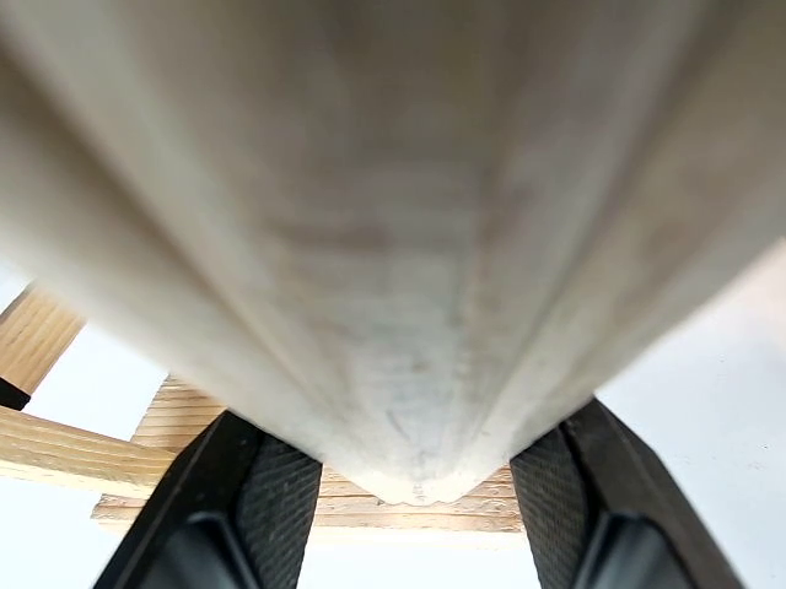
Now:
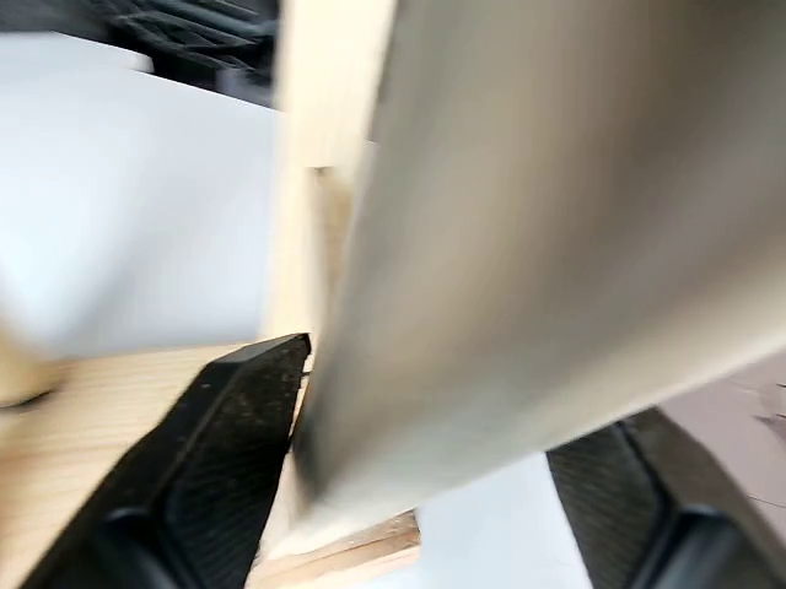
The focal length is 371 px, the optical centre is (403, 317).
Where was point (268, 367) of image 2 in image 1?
on the gripper
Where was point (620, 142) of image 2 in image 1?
out of view
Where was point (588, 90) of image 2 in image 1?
out of view
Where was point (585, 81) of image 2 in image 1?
out of view
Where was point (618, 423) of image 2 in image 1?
on the gripper
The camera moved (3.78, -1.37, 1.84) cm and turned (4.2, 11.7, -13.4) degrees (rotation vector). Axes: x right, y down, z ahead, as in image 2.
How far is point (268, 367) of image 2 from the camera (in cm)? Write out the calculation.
In image 1: it moves with the camera, so can't triangulate
Depth by eye ≈ 7.6 cm
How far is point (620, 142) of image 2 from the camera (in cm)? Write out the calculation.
In image 1: out of view, so can't triangulate
Depth by eye ≈ 3.7 cm
